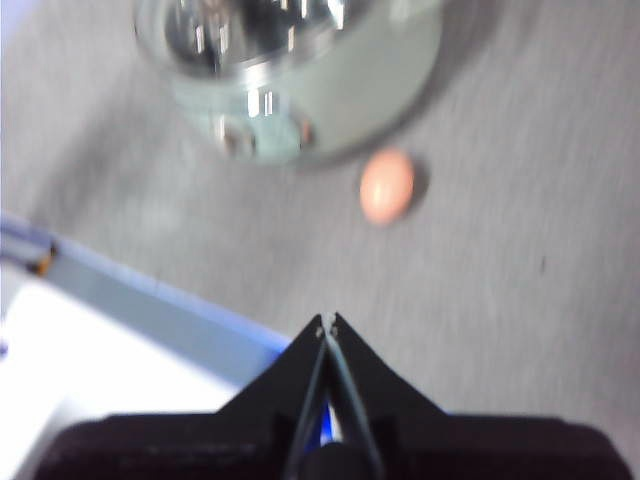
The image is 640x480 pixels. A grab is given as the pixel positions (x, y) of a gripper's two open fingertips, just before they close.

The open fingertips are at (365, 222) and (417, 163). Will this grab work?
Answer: Yes

